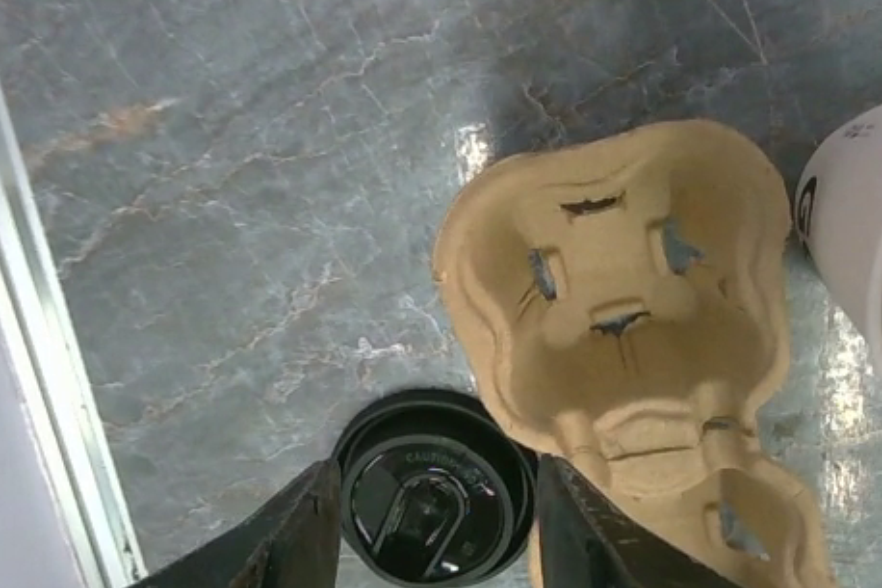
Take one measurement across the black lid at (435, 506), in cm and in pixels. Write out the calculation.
Real span ≈ 8.1 cm
Edges: (435, 390), (435, 587)
Span in pixels = 587 - 390 = 197 px
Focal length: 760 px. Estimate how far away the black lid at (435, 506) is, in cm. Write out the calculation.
Depth = focal length · real span / span in pixels = 760 · 8.1 / 197 = 31.2 cm
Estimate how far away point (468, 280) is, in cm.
23.2
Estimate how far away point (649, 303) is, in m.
0.271
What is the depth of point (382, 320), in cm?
29.5
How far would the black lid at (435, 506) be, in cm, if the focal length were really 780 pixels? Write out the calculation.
Depth = focal length · real span / span in pixels = 780 · 8.1 / 197 = 32.1 cm
